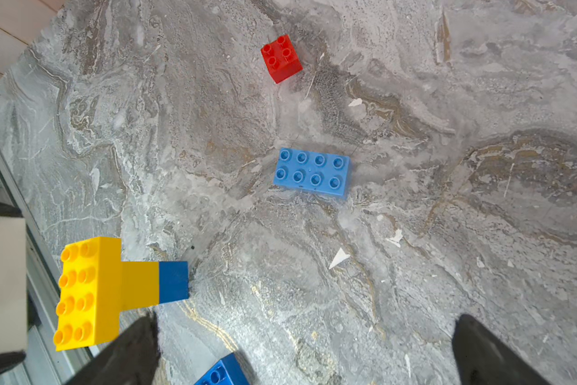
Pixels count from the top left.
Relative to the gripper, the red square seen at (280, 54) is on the left.
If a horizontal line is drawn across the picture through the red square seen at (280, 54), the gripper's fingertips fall below it.
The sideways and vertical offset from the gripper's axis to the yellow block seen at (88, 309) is 0.142 m to the left and 0.080 m down.
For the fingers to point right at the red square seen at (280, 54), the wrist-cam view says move up.
